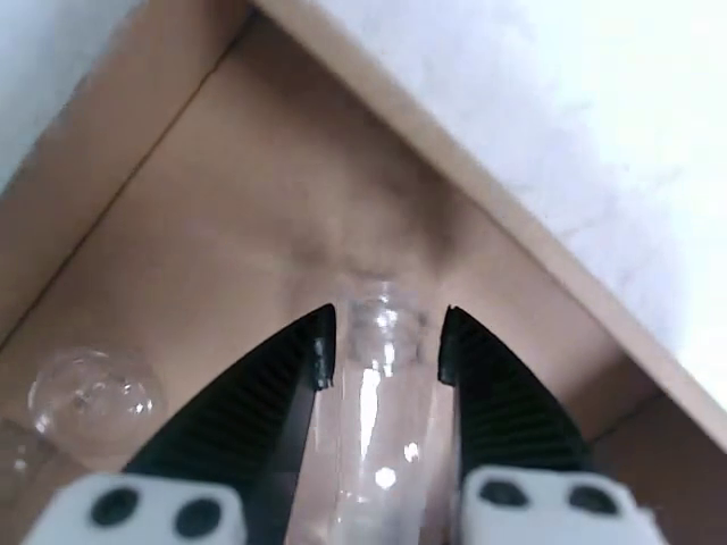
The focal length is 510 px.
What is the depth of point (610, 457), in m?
0.169
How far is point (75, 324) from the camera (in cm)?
14.9
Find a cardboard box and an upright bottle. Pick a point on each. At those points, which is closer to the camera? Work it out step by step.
Cardboard box: at (172, 159), depth ≈ 13.5 cm
Upright bottle: at (90, 392), depth ≈ 15.6 cm
Depths: 13.5 < 15.6
Answer: cardboard box
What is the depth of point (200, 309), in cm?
14.9
